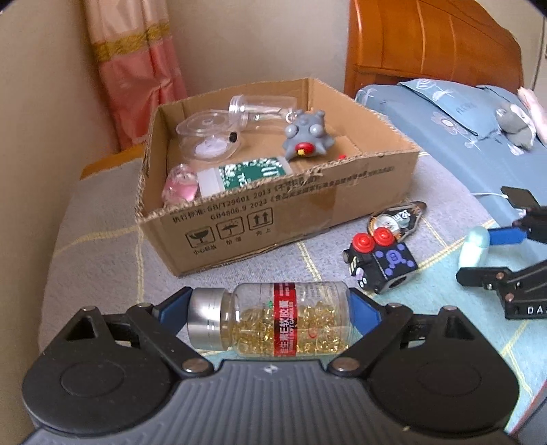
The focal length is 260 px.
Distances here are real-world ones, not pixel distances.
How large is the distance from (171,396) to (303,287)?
91 mm

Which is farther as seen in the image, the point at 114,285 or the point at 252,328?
the point at 114,285

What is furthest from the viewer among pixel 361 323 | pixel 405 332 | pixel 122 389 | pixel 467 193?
pixel 467 193

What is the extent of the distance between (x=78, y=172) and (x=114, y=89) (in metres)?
0.29

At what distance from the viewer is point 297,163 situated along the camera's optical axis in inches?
11.29

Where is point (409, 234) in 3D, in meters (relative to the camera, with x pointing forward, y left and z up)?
(0.239, -0.145, -0.005)

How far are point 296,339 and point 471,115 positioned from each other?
99.4 centimetres

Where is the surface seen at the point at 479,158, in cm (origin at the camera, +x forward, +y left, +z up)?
(54.2, -61.9, 21.0)

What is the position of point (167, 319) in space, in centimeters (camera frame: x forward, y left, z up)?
(10.1, 4.5, -3.9)

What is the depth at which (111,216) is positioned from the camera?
26.7 cm

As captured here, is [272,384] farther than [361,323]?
No

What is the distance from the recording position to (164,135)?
32.4cm

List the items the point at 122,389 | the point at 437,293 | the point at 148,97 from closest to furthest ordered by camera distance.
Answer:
the point at 122,389
the point at 437,293
the point at 148,97

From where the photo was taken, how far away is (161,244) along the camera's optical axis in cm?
17.8

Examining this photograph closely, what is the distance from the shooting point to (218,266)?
22.1cm

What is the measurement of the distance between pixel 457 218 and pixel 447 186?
64 millimetres

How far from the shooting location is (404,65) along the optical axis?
0.82m

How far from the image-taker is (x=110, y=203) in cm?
28.3

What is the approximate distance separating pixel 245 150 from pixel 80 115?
459mm

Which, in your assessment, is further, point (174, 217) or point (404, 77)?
point (404, 77)

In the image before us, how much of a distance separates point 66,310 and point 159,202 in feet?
0.50

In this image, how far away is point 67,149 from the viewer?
0.38 meters

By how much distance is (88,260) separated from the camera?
0.23 metres
